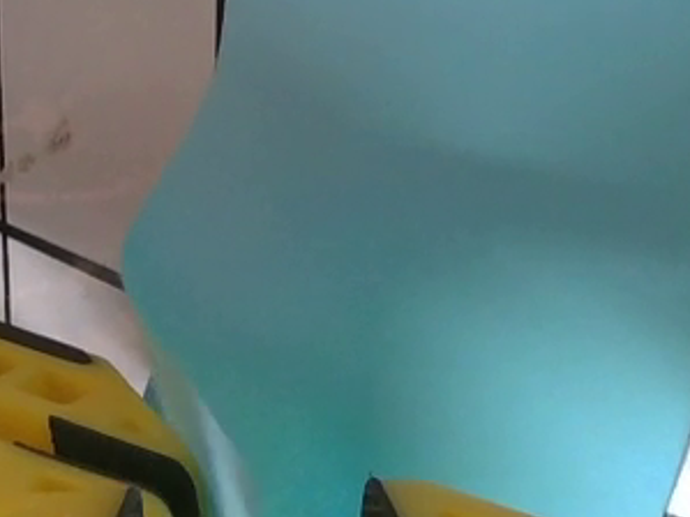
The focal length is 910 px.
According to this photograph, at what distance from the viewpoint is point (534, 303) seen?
0.128 m

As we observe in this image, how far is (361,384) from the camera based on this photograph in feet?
0.509

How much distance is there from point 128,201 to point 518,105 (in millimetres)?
103

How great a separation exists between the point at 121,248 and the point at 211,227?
36 millimetres

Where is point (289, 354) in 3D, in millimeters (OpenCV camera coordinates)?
(-10, 17, 167)

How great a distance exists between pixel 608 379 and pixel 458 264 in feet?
0.087

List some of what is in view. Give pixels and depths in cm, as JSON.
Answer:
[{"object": "sheet", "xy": [536, 93], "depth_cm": 12.2}]

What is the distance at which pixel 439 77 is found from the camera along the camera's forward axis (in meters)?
0.133

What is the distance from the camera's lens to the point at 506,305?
13.2cm

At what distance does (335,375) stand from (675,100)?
0.075 metres

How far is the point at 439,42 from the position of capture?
13.2 cm

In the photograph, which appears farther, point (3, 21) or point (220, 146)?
point (3, 21)

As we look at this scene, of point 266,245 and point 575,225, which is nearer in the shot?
point 575,225

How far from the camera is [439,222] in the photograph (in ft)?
0.452

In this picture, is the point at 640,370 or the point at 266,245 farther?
the point at 266,245

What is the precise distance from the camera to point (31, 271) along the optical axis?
24.0 centimetres

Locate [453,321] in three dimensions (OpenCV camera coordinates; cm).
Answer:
(1.6, 0.9, 13.9)

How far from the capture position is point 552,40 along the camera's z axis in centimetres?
11.9
